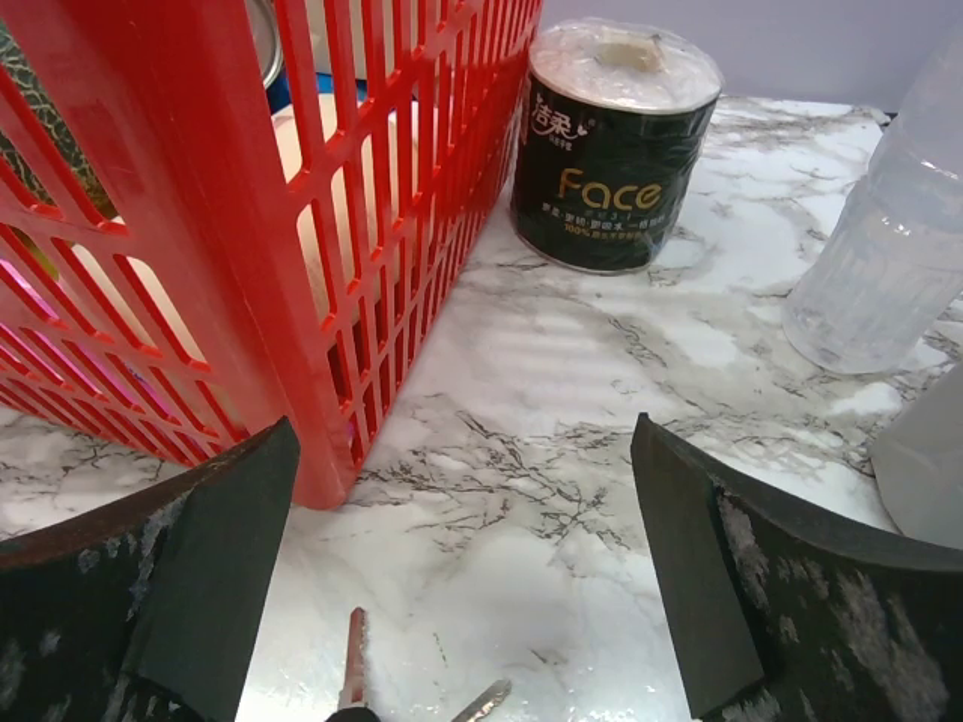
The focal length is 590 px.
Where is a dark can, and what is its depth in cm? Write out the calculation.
Pixel: (610, 151)
Endpoints: (519, 135), (697, 158)
Size in the image = √((697 − 519)² + (158 − 135)²) = 179 px
Real size ≈ 9.3 cm
Distance from the camera = focal length × real size / size in the image = 590 × 9.3 / 179 = 30.7 cm
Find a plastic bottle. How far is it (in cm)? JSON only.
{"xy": [888, 256], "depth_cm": 25.9}
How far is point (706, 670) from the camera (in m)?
0.101
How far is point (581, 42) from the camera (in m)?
0.293
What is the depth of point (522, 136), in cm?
31.6
